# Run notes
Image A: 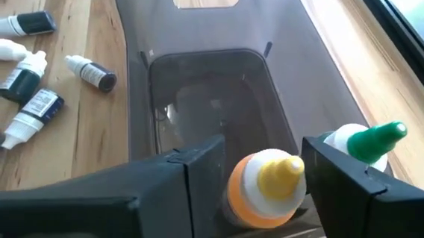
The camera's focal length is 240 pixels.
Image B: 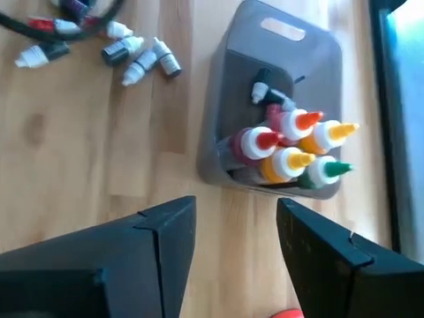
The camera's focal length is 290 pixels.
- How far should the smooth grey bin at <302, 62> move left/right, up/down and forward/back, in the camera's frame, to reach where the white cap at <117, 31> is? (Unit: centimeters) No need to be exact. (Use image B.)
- left: 22 cm / up: 1 cm / back: 6 cm
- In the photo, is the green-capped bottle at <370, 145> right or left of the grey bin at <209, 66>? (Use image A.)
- right
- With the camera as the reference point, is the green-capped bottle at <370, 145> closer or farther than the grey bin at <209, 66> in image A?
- closer
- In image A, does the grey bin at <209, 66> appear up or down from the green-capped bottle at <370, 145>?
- up
